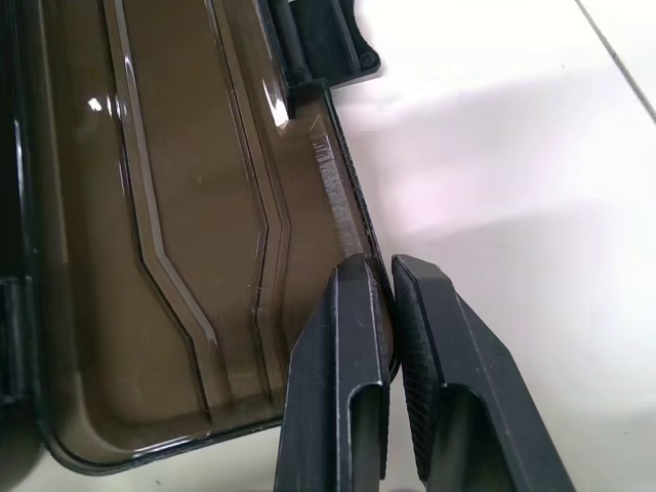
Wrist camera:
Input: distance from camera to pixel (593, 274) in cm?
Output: 11.7 cm
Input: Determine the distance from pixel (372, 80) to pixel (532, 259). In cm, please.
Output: 7.6 cm
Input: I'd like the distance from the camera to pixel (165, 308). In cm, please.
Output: 9.8 cm
